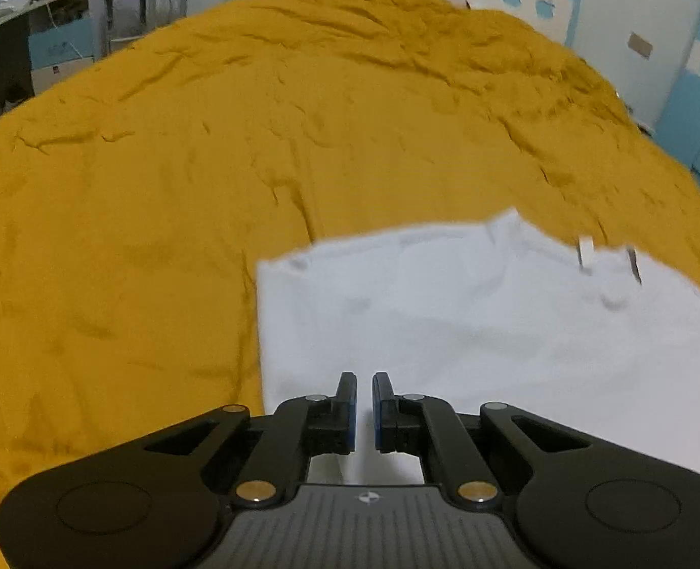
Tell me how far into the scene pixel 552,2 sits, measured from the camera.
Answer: 113.6cm
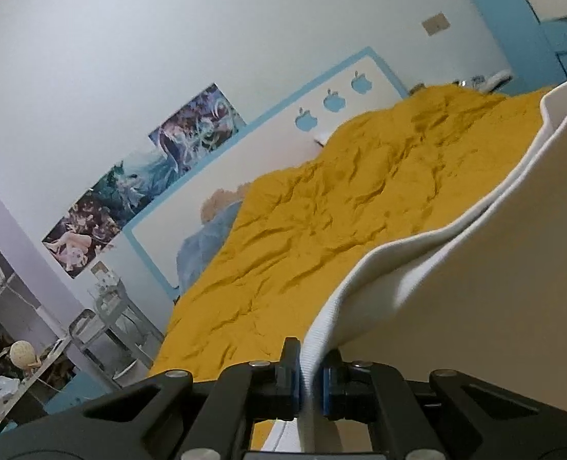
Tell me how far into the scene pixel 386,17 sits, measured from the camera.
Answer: 173.8cm
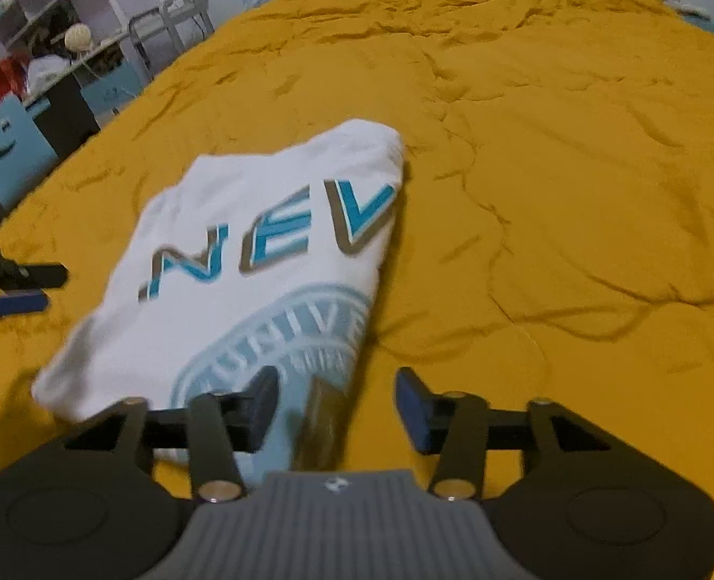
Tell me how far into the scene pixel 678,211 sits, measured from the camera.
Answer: 23.1cm
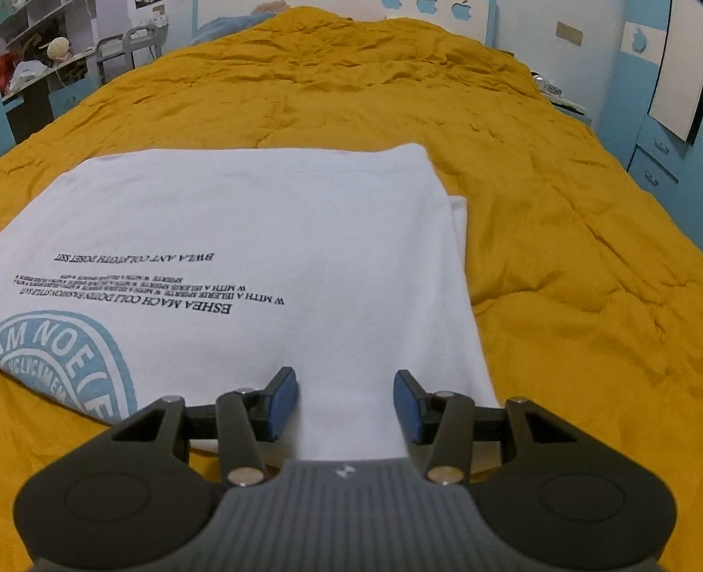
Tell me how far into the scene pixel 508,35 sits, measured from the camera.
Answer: 123.5cm
